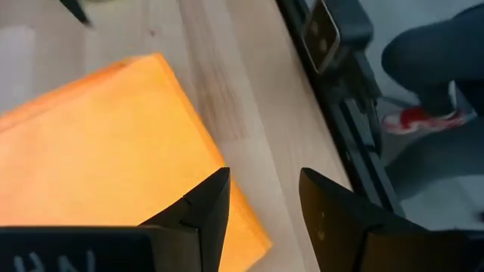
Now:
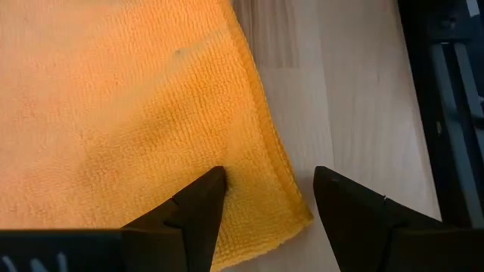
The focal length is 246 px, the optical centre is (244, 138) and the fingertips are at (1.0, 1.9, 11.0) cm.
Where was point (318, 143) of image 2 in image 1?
[271, 194]
